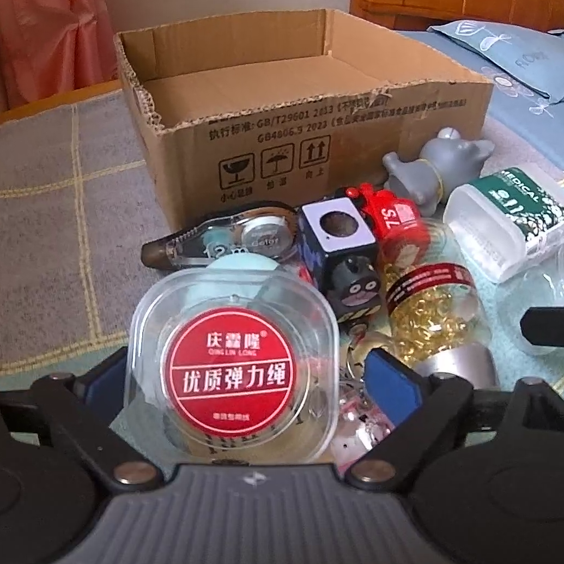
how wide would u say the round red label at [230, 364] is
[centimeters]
Somewhere near 4.3 centimeters.
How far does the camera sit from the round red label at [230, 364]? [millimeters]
Its depth is about 129 millimeters.
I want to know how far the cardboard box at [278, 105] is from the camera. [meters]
0.193 meters.
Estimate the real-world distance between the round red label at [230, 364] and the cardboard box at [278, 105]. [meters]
Around 0.129 meters.
